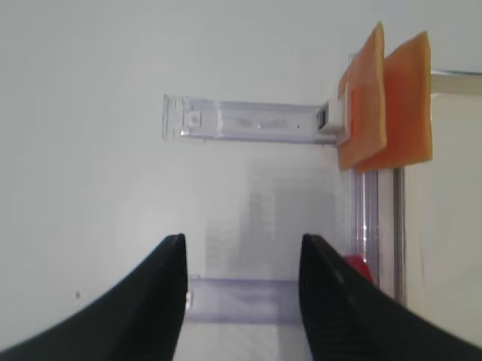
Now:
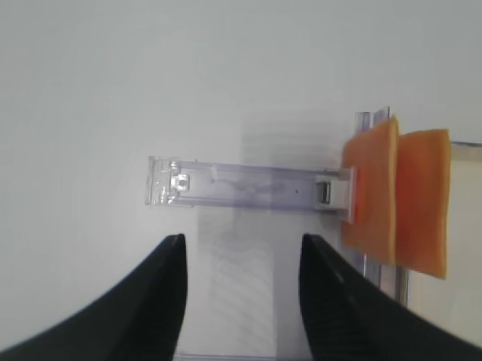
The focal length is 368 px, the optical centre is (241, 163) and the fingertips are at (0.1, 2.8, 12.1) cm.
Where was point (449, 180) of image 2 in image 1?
[430, 76]
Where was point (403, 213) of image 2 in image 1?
[393, 118]
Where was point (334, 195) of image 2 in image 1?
[331, 114]
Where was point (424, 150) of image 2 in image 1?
[408, 56]
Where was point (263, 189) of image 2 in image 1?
[268, 125]
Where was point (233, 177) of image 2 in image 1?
[241, 114]
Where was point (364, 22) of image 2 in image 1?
out of view
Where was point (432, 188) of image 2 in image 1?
[416, 86]
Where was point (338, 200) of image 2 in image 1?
[335, 118]
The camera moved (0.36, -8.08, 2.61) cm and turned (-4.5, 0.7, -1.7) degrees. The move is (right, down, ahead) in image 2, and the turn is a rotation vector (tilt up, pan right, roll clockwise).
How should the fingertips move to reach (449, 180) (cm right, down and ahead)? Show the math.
Match in image 1: (430, 76)
Lens distortion: small
With the camera's turn undone = (430, 76) rotated by (4.5, -0.7, 1.7) degrees = (431, 51)
Disparity in y = 51 − 180 = -129 px
Pixels from centre = 51 − 163 = -112 px
Depth = (focal length × move down − pixels from centre × move ahead) ÷ disparity = (368 × (-8.08) − (-112) × 2.61) ÷ (-129) = (-2973.44 − (-292.32)) ÷ (-129) = -2681.12 ÷ (-129) = 20.8 cm
Right of the camera ≈ 11.6 cm
Down from the camera ≈ 1.0 cm
Offset = (right, down, depth) − fingertips = (11.6, 1.0, 20.8) − (0.1, 2.8, 12.1) = (11.5, -1.8, 8.7) cm
Between the fingers? no
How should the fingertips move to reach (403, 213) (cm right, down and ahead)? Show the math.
Match in image 1: (393, 118)
Lens distortion: small
With the camera's turn undone = (393, 118) rotated by (4.5, -0.7, 1.7) degrees = (391, 93)
Disparity in y = 93 − 213 = -120 px
Pixels from centre = 93 − 163 = -70 px
Depth = (focal length × move down − pixels from centre × move ahead) ÷ disparity = (368 × (-8.08) − (-70) × 2.61) ÷ (-120) = (-2973.44 − (-182.7)) ÷ (-120) = -2790.74 ÷ (-120) = 23.3 cm
Right of the camera = (x − centre x) × depth ÷ focal length = (403 − 241) × 23.3 ÷ 368 = 10.3 cm
Down from the camera = (y − centre y) × depth ÷ focal length = (213 − 163) × 23.3 ÷ 368 = 3.2 cm
Offset = (right, down, depth) − fingertips = (10.3, 3.2, 23.3) − (0.1, 2.8, 12.1) = (10.2, 0.4, 11.2) cm
Between the fingers? no
